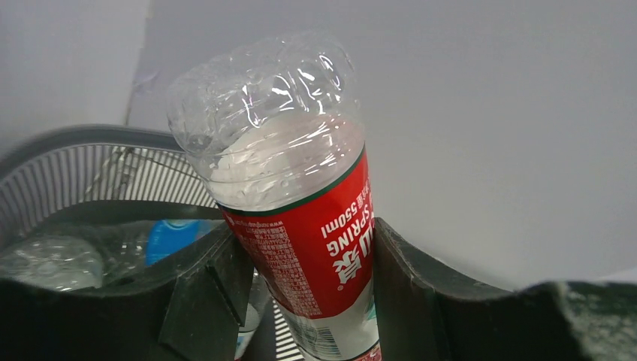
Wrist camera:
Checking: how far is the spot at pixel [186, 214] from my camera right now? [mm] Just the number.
364
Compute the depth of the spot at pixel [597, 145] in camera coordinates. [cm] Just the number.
54.0
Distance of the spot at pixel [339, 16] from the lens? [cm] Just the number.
41.4
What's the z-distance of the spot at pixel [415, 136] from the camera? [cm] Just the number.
55.5
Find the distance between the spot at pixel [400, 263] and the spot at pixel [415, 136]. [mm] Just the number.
498
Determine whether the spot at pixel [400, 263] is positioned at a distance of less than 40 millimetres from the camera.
No
